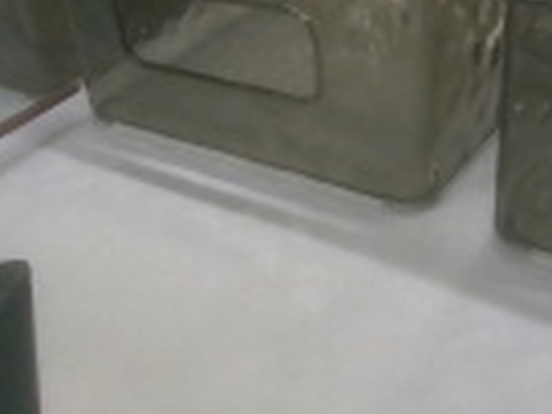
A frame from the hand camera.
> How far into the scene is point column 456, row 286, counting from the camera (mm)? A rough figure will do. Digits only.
251
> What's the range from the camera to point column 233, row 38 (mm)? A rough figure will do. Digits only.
291
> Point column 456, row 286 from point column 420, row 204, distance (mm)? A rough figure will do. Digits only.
41
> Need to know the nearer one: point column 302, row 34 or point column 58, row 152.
point column 302, row 34
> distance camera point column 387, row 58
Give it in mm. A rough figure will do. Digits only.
254
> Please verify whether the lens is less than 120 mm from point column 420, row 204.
No.
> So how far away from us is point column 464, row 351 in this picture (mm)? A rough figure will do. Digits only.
230
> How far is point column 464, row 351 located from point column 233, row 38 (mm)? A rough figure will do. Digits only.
127
